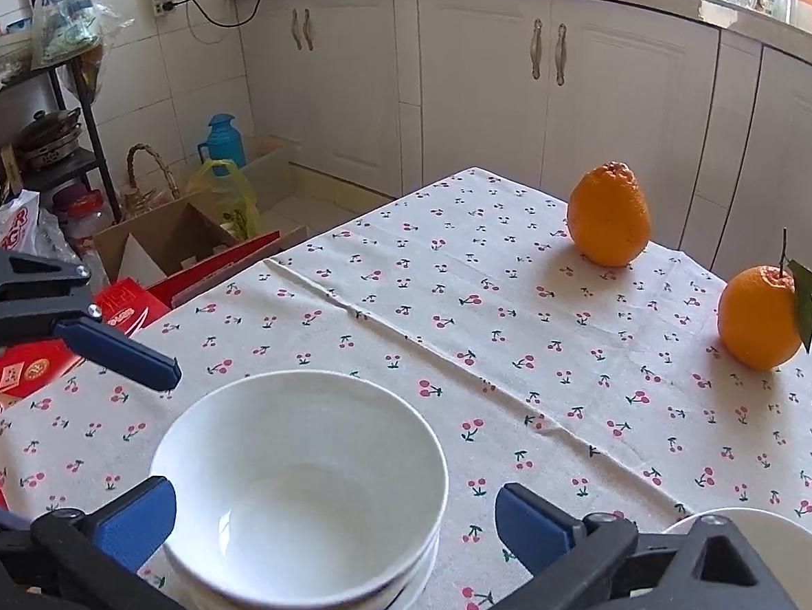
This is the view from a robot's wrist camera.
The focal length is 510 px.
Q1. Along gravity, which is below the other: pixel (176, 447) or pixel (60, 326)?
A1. Pixel (176, 447) is lower.

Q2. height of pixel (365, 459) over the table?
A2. Its height is 8.3 centimeters.

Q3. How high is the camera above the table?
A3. It's 24.6 centimeters up.

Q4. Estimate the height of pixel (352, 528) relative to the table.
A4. Its height is 7.5 centimeters.

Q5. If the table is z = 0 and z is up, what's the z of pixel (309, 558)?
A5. It's 7.2 centimeters up.

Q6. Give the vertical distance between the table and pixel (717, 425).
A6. It's 0.0 centimeters up.

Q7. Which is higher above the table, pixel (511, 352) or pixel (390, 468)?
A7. It's pixel (390, 468).

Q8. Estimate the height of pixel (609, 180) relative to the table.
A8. It's 8.4 centimeters up.

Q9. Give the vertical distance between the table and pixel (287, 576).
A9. It's 7.3 centimeters up.

